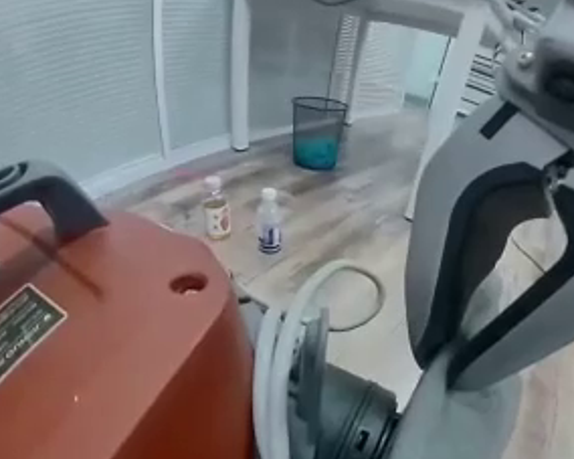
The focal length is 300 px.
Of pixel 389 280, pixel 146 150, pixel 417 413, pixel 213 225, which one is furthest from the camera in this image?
pixel 146 150

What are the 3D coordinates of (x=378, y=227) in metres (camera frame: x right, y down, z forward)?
(0.302, -0.015, 1.013)

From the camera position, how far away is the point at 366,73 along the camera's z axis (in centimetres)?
214.0

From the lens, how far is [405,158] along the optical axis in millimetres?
1647

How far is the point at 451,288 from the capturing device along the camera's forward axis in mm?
109

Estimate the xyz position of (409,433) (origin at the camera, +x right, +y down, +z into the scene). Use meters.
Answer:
(0.040, 0.070, 0.083)

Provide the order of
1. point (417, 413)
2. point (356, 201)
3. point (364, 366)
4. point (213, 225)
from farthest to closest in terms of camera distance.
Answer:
point (356, 201), point (213, 225), point (364, 366), point (417, 413)

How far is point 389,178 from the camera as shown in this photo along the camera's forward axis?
1379mm

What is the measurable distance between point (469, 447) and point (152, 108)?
4.685ft

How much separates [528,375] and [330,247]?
25.27 inches

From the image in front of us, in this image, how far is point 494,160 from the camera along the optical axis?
97 mm

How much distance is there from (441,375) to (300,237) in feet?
2.760

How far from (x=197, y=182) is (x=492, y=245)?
1222 millimetres

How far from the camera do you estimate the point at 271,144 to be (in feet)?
5.450

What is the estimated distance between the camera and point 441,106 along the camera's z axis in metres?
0.874

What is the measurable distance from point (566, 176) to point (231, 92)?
1.553 meters

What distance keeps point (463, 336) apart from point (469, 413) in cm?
3.6

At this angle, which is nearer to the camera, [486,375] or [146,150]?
[486,375]

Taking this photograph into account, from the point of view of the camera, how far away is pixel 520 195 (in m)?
0.104

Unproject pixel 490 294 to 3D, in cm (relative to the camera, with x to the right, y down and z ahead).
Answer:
(10.2, 2.8, 13.0)

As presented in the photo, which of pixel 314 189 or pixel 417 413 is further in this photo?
pixel 314 189

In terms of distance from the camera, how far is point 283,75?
5.465 feet
